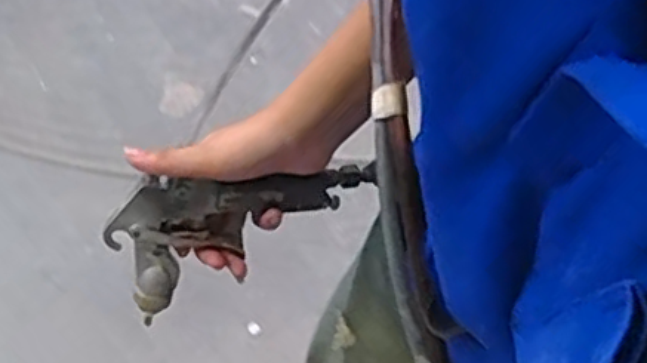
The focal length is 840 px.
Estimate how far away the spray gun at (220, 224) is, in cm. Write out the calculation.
Edges: (138, 310), (374, 164)
Actual size ≈ 20.2 cm
Apparent size = √((374 - 138)² + (310 - 164)²) = 278 px
Distance = focal length × actual size / apparent size = 840 × 20.2 / 278 = 61.0 cm
